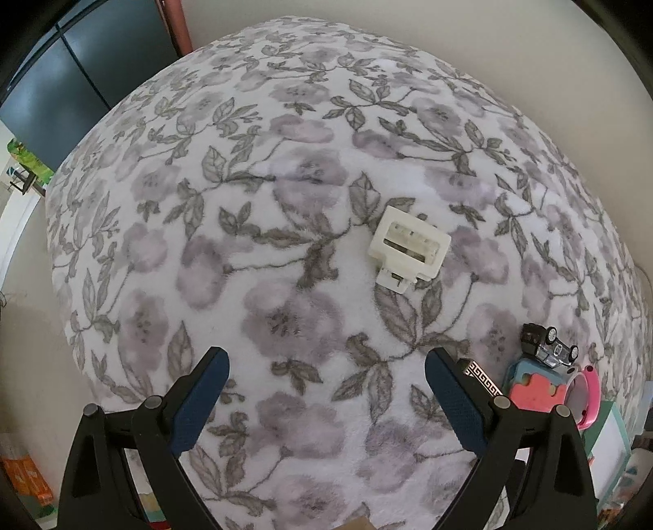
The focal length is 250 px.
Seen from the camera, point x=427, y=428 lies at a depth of 153 millimeters.
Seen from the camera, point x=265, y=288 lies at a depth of 180 millimeters.
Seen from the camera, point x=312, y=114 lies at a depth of 228 millimeters.
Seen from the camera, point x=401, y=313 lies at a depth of 175 millimeters.
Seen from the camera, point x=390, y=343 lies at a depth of 170 millimeters.
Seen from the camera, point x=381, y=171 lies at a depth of 197 millimeters.
